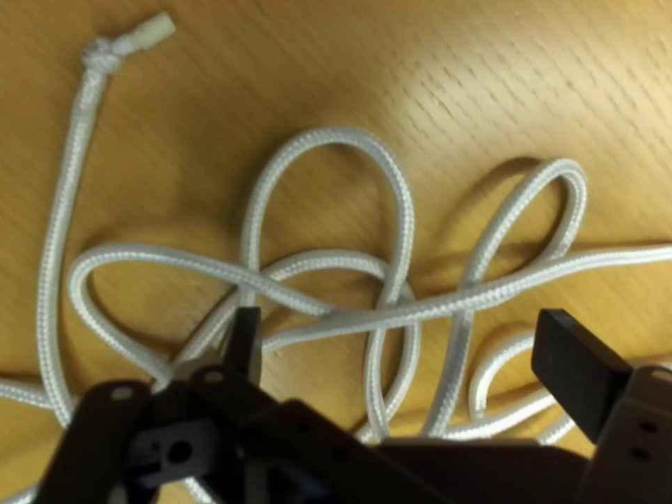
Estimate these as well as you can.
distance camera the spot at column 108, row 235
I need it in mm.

around 175 mm

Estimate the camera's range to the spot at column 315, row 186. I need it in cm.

around 17.9 cm

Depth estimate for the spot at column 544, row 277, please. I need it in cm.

around 19.0 cm

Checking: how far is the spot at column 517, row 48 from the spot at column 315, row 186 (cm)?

around 8.0 cm

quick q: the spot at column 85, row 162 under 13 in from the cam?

yes

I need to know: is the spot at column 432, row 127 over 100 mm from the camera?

yes

